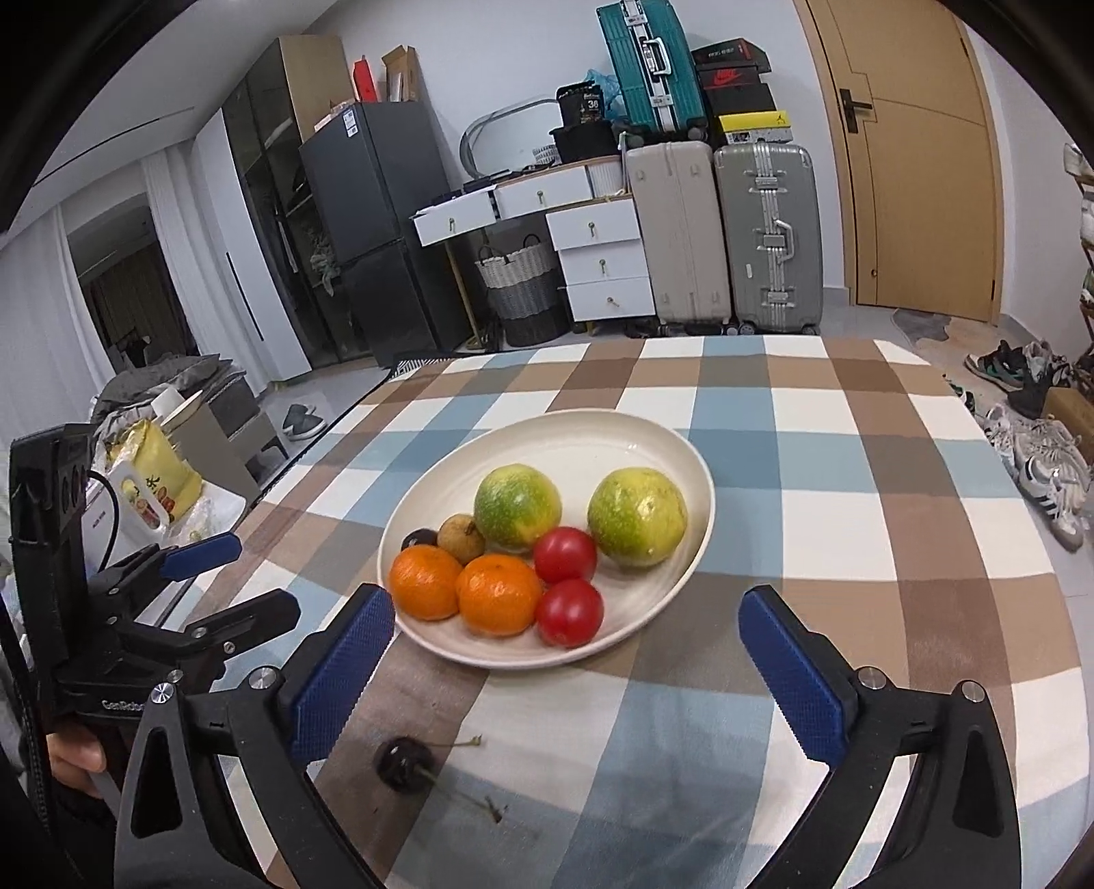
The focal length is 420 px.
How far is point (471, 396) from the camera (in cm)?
47.1
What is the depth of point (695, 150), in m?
1.134
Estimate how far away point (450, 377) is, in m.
0.538
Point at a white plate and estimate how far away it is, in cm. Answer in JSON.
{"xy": [571, 446], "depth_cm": 32.1}
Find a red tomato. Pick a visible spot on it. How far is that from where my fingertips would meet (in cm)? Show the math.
Where the fingertips would meet: pixel (570, 588), depth ≈ 12.9 cm
Red tomato: pixel (571, 609), depth ≈ 18.4 cm
Ahead = object depth - fingertip depth = 18.4 - 12.9 = 5.5 cm
Right of the fingertips ≈ 0.1 cm
Down from the fingertips ≈ 2.6 cm
Distance = √(ahead² + right² + down²) = √(5.5² + 0.1² + 2.6²) = 6.1 cm
